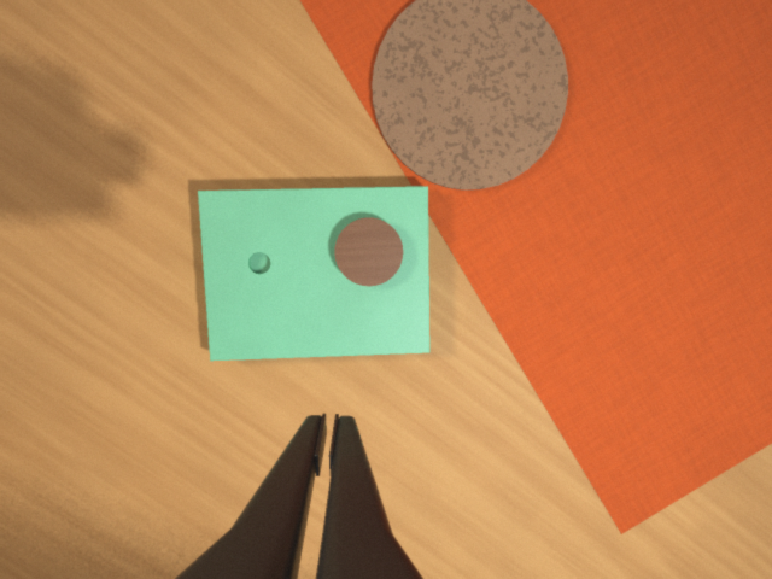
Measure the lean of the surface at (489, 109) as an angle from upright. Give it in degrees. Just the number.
90

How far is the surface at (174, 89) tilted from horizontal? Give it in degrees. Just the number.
0

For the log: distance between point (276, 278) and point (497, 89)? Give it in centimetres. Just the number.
15

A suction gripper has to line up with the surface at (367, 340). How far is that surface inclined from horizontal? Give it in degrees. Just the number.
0

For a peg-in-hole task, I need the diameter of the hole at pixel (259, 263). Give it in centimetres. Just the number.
1

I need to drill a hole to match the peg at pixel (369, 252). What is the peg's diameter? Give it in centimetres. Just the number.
3

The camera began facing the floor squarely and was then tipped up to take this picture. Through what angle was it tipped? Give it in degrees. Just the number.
9

